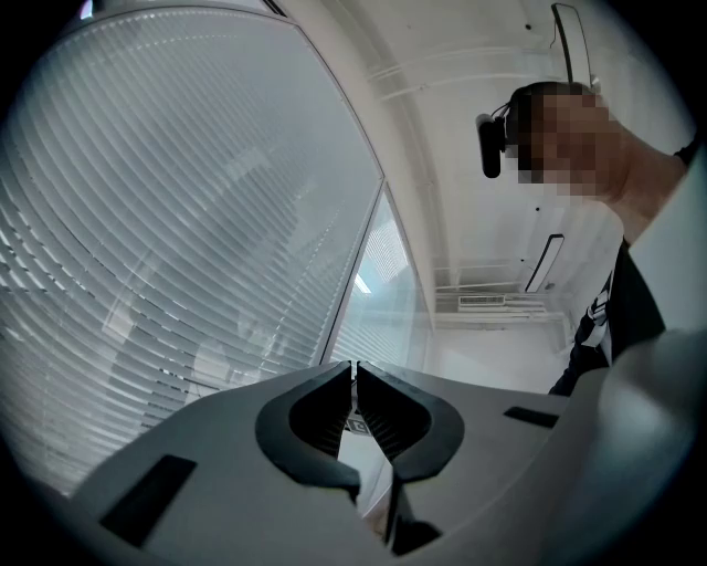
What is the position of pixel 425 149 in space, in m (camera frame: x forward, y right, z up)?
(1.305, 0.722, 1.306)

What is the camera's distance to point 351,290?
0.532 metres

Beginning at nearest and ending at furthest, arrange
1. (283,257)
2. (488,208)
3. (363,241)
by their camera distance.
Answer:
1. (283,257)
2. (363,241)
3. (488,208)

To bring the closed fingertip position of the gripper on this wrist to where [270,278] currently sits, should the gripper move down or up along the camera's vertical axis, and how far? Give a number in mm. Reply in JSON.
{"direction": "up", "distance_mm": 62}

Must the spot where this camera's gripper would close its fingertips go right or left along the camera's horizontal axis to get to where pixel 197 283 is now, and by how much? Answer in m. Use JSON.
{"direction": "left", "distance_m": 0.248}

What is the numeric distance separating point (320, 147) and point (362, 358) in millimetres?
763

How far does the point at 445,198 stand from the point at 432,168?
39.0 centimetres

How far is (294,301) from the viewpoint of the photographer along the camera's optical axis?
36.9cm

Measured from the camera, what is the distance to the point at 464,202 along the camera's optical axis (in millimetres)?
1616

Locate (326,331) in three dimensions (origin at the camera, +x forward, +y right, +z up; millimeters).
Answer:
(442, -71, -133)

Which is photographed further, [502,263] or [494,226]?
[502,263]

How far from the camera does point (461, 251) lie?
2183 millimetres

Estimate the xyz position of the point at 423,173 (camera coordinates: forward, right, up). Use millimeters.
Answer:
(1515, 761, 1170)

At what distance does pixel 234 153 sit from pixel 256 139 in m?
0.072

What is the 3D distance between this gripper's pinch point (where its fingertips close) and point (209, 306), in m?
0.260

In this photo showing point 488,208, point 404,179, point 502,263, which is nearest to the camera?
point 404,179

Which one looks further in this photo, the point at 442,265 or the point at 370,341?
the point at 442,265

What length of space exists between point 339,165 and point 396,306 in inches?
30.87

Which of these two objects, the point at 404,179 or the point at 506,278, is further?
the point at 506,278

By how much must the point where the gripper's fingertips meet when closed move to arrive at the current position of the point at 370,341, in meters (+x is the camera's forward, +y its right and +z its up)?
(0.564, 0.068, -0.193)

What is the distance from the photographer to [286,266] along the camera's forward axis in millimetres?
354

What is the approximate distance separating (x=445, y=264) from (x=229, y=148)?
112.76 inches

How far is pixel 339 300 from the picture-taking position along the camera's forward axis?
19.45 inches

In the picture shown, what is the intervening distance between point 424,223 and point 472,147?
1.072 metres

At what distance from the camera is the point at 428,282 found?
6.904ft

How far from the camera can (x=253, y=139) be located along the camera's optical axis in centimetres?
26.1

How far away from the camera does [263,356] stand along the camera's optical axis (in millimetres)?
293
